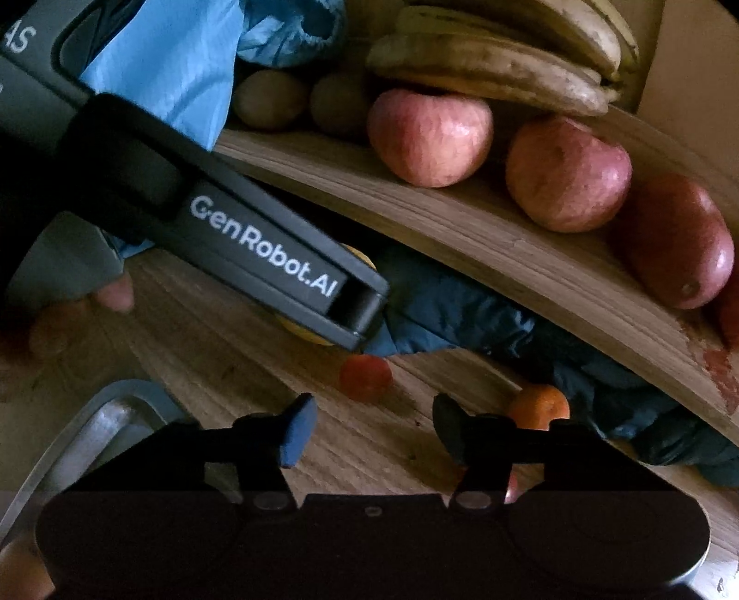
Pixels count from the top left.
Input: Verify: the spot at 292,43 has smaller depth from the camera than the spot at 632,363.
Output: No.
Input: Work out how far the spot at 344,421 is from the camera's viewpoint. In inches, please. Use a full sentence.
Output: The camera is separated from the spot at 344,421 by 6.4 inches.
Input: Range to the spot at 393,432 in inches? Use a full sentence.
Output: The camera sees the spot at 393,432 at a depth of 6.3 inches.
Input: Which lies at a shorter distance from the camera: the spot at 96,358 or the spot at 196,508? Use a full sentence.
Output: Between the spot at 96,358 and the spot at 196,508, the one more in the foreground is the spot at 196,508.
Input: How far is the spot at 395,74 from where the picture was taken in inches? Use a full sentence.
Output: Looking through the camera, the spot at 395,74 is about 5.3 inches away.
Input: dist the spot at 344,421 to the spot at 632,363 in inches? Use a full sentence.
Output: The actual distance between the spot at 344,421 and the spot at 632,363 is close to 5.4 inches.
